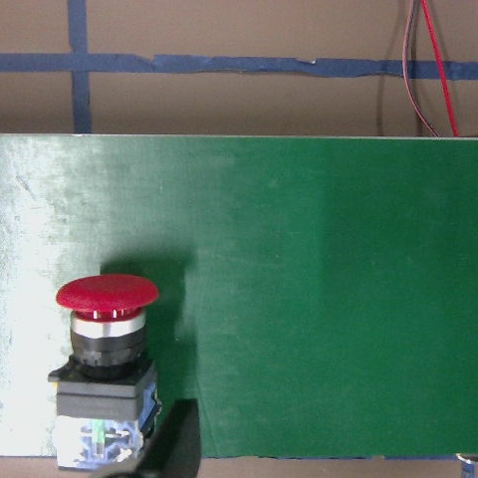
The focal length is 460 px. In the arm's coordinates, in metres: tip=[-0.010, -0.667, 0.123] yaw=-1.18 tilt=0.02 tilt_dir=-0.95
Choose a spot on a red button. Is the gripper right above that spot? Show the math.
Red button: at (107, 293)
Where the gripper would land: (326, 350)
Error right in the picture: about -0.089 m
Error up in the picture: about 0.034 m
Picture right, in the arm's axes = (cos(yaw), sin(yaw)) = (cos(-1.18), sin(-1.18)) = (0.381, -0.925)
Picture up, in the arm's axes = (-sin(yaw), cos(yaw)) = (0.925, 0.381)
Move = error right * picture right + error up * picture up = -0.089 * (0.381, -0.925) + 0.034 * (0.925, 0.381) = (-0.002, 0.095) m
Goal = tip + move = (-0.010, -0.667) + (-0.002, 0.095) = (-0.012, -0.572) m
Distance to move = sqrt((-0.002)^2 + 0.095^2) = 0.095 m
Lined up (within 0.02 m)? 0.095 >= 0.02, so no
